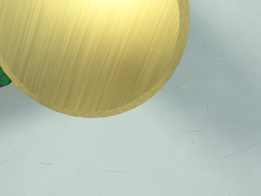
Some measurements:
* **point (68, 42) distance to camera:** 99 mm
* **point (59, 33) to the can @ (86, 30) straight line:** 9 mm
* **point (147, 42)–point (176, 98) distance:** 141 mm
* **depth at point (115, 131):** 244 mm
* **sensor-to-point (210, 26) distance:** 218 mm
